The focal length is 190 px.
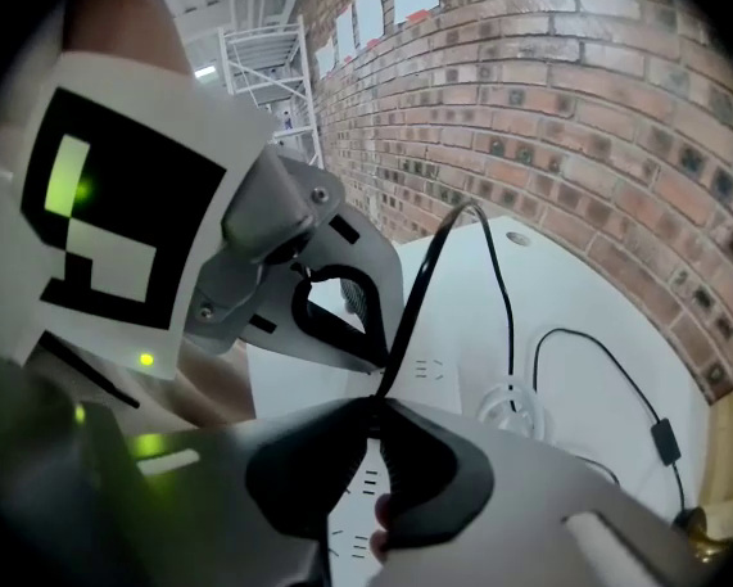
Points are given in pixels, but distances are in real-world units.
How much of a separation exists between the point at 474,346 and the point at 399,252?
0.195 metres

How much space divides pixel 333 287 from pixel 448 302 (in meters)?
0.160

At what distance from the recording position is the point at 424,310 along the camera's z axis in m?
0.231

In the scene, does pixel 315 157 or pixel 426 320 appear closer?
pixel 426 320

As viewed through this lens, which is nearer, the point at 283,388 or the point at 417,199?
the point at 283,388

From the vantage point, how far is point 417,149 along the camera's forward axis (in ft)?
1.948

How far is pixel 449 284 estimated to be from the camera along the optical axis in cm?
25.8

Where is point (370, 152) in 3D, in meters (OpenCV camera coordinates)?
(0.012, -0.715, 0.863)

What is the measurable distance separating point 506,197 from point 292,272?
537 millimetres

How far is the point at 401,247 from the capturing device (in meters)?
0.332

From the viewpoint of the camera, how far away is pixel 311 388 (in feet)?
0.578

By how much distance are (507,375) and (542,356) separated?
57mm

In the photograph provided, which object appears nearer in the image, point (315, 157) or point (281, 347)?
point (281, 347)

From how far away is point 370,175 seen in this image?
0.964 meters

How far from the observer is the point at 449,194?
22.00 inches

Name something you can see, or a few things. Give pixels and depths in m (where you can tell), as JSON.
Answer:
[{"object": "strip", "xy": [434, 371], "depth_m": 0.145}, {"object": "black cord", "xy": [417, 292]}]

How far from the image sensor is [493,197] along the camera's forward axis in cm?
42.5

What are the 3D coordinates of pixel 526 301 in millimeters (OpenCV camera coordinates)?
(224, 9, 221)
